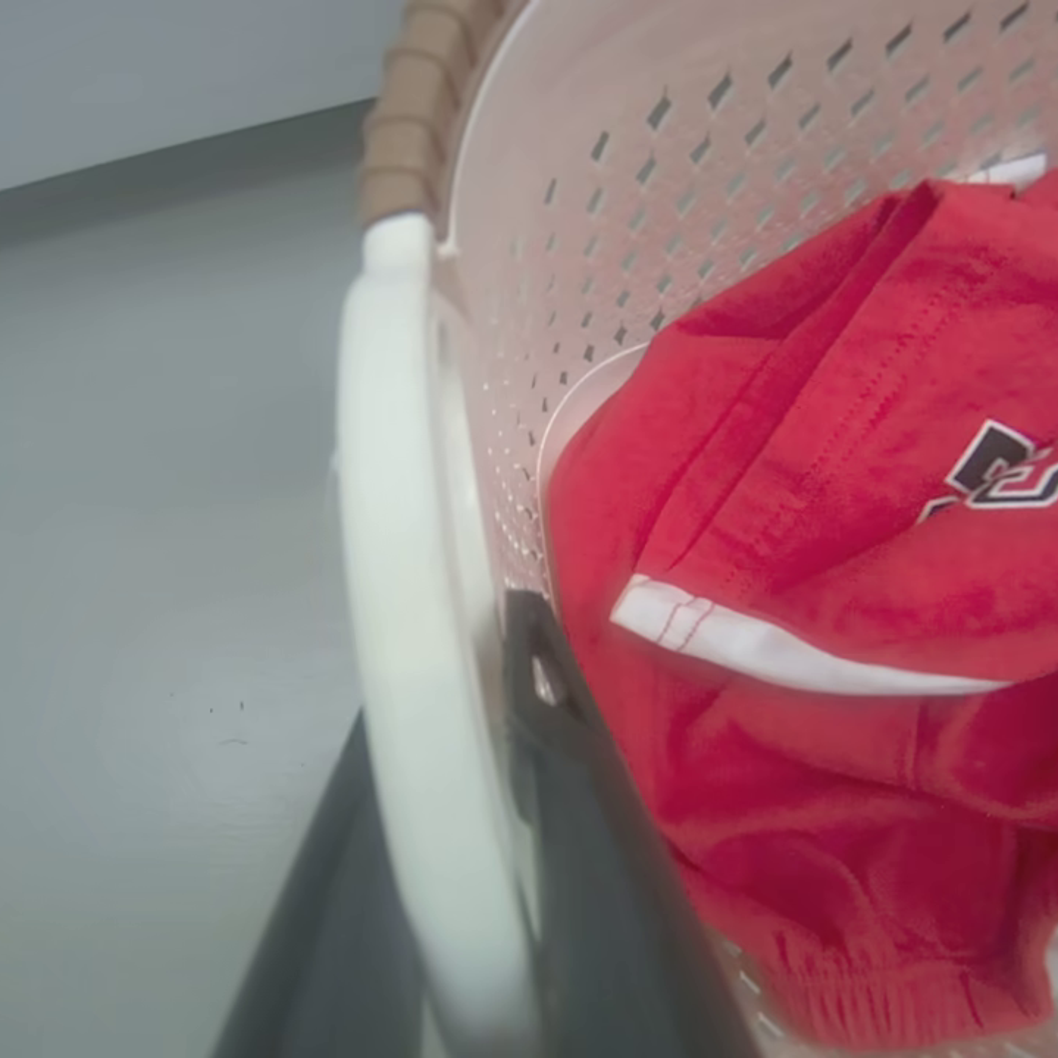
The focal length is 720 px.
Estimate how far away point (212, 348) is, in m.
0.23
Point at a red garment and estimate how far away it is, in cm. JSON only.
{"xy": [998, 589], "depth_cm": 14.9}
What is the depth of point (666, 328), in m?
0.20
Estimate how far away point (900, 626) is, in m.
0.16
